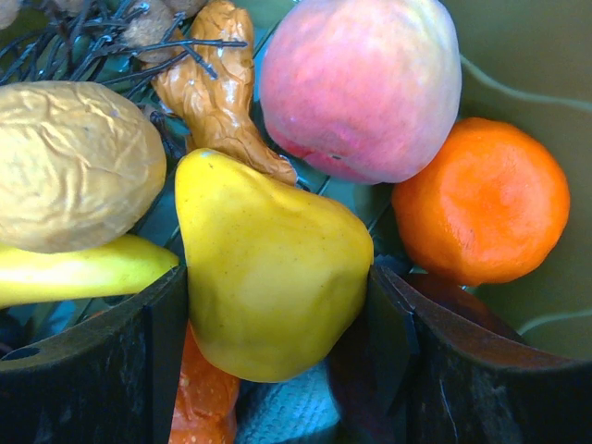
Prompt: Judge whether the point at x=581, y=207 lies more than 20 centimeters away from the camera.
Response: No

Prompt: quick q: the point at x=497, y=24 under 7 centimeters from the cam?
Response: No

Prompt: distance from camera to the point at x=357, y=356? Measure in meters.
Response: It's 0.15 meters away.

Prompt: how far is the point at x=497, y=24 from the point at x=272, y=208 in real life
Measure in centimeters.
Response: Straight line: 10 centimeters.

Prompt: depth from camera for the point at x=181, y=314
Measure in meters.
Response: The depth is 0.13 meters.

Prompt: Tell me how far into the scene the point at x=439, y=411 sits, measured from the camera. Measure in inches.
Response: Estimated at 3 inches.

